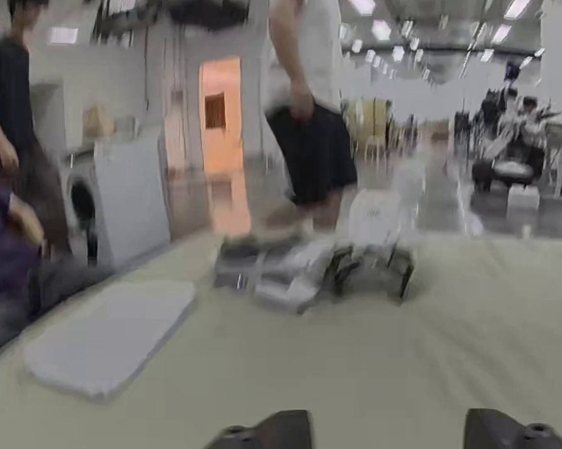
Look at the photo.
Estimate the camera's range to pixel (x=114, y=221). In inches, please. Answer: 90.3 inches.
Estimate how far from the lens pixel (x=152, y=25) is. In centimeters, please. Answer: 658.8 centimeters.
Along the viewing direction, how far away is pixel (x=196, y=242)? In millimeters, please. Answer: 1088 millimeters.
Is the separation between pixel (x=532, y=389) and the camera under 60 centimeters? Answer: Yes.
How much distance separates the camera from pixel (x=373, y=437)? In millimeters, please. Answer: 324 millimeters.
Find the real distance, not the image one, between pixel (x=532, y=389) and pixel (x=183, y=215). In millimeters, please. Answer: 3811 millimeters.
